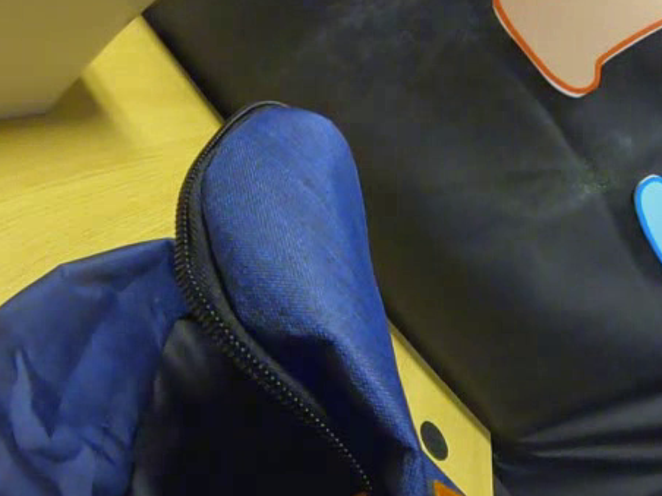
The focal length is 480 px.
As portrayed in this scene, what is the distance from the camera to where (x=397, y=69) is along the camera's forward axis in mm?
452

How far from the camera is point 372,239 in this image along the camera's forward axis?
53.8 cm

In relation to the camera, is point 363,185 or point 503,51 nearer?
point 503,51

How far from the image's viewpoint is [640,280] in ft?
1.44

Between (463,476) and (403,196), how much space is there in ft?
1.27

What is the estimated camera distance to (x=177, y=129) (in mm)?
461

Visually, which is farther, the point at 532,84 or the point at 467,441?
the point at 467,441

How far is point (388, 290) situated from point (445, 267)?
0.08 m

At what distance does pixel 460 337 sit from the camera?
0.55 metres

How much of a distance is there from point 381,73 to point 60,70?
314mm

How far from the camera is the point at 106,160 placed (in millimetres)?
351

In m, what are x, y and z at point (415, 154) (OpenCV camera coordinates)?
(0.086, -0.113, 0.481)

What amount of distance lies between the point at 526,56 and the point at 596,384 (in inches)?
17.87

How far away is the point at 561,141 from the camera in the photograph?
0.42 m

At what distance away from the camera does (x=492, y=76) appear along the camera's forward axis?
1.378 feet

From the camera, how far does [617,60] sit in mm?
365

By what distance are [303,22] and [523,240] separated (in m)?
0.37

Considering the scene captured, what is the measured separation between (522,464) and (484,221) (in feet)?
1.40

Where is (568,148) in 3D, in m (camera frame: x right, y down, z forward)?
(0.234, -0.120, 0.420)

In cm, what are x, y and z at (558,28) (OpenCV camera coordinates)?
(20.7, -25.2, 37.3)
